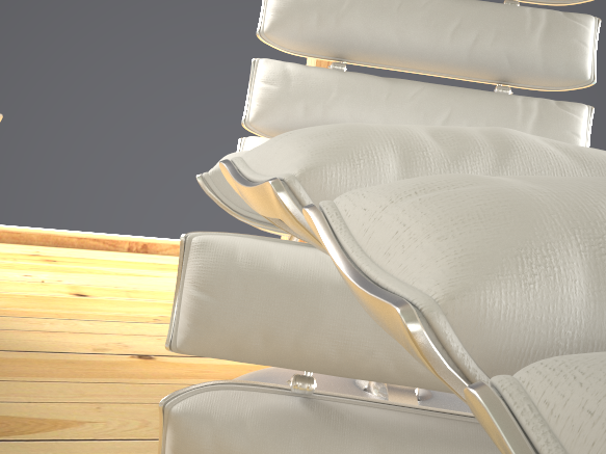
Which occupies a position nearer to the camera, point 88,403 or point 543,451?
point 543,451

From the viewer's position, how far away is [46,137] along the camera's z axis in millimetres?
2420

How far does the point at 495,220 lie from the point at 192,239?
619 millimetres

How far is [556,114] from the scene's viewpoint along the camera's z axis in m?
1.49

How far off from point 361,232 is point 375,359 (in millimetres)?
549

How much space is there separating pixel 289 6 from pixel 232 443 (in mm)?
828

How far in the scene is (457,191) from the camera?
0.34 metres

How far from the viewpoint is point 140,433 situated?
1.18 meters

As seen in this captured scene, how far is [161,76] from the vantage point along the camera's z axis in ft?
8.27

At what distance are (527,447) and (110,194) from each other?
2.37 metres

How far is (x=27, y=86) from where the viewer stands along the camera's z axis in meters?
2.38

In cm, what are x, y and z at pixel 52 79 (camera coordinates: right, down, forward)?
(-66, -39, 240)

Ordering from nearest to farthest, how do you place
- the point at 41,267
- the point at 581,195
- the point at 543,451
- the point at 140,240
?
the point at 543,451 → the point at 581,195 → the point at 41,267 → the point at 140,240

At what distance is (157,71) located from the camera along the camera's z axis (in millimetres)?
2515

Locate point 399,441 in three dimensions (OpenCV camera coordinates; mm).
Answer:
(98, 218, 939)

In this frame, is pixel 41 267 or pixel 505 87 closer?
pixel 505 87

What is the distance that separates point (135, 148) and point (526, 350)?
230 centimetres

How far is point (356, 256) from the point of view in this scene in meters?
0.35

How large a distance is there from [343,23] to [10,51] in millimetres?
1179

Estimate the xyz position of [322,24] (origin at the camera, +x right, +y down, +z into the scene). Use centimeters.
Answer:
(3, -33, 151)

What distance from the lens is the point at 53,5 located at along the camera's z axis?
93.5 inches

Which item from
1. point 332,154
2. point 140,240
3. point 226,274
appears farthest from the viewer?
point 140,240

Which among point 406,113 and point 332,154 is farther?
point 406,113
